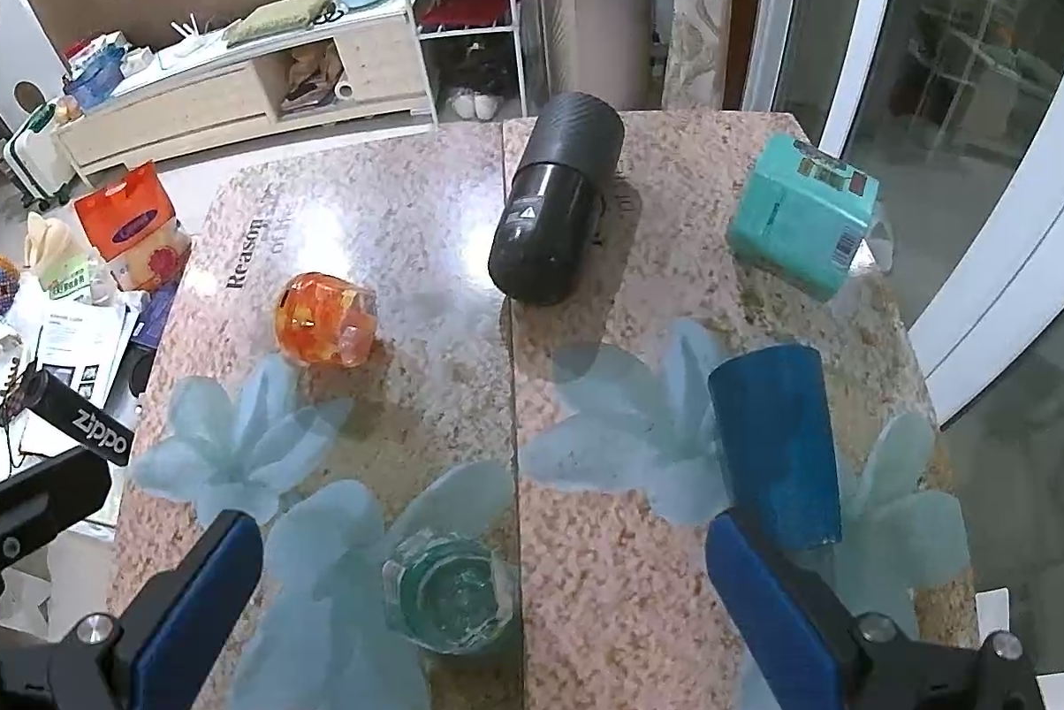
For someone facing the lens head-on, which arm, right or left, could reach the blue cup without crossing their body? left
To widen the gap between the black tumbler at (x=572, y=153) and the blue cup by nudging only the blue cup, which side of the blue cup do you touch, right or left, in the camera's view? left
